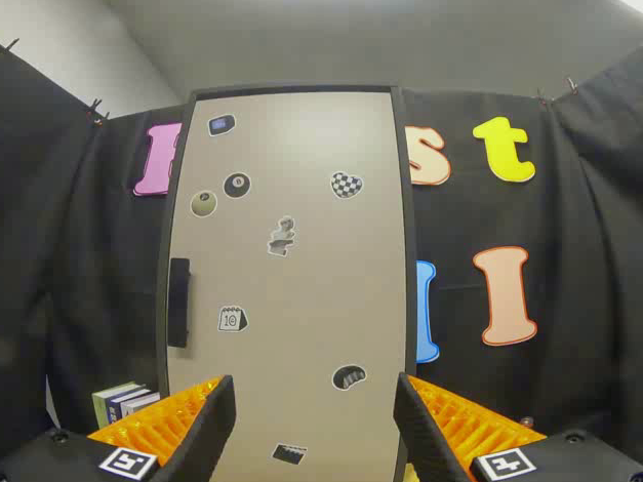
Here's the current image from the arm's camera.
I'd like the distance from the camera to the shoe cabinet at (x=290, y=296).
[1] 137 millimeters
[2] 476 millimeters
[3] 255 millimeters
2
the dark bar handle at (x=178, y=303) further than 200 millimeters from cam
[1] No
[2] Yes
2
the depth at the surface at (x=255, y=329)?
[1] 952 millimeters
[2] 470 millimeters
2
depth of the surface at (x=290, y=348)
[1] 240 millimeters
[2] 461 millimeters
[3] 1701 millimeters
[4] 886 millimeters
2
